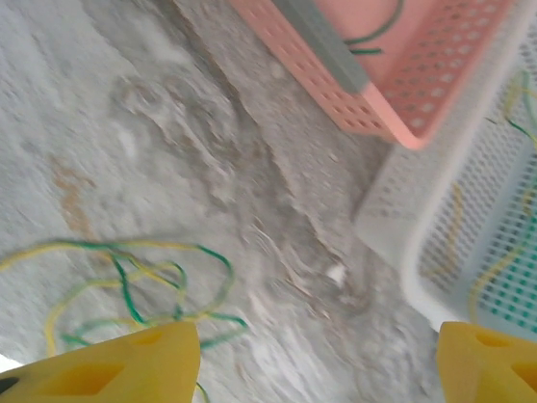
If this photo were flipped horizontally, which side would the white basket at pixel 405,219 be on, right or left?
left
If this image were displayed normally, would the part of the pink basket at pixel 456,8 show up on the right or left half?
right
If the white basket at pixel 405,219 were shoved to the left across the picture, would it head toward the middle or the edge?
the middle
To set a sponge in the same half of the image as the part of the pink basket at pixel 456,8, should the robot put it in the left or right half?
right
